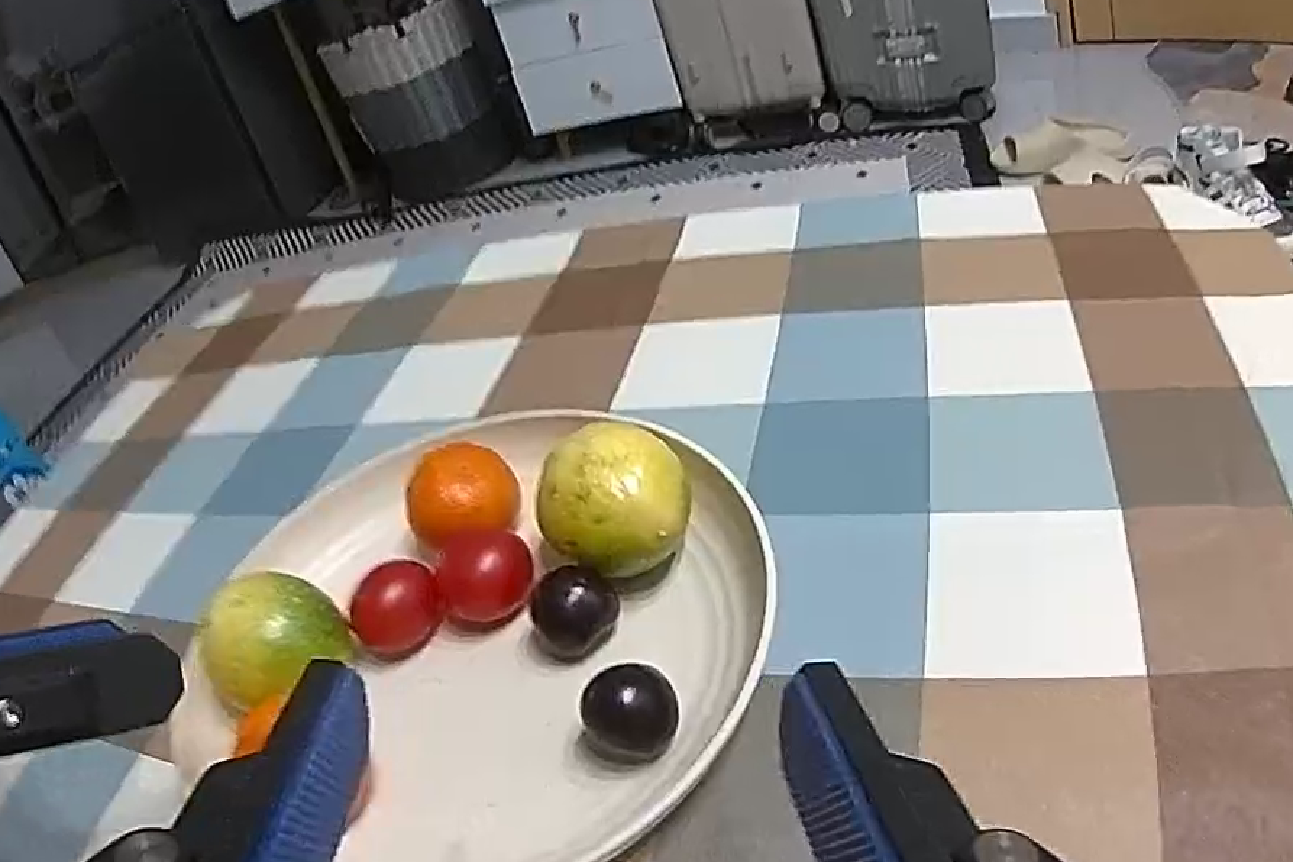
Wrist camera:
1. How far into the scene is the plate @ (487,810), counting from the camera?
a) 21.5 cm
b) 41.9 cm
a
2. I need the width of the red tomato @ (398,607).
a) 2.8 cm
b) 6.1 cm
a
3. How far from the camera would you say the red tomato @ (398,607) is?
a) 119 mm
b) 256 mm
b
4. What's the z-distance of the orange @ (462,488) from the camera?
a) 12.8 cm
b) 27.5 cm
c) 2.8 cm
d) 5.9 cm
b
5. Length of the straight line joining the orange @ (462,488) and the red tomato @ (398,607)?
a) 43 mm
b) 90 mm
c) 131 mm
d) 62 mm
a
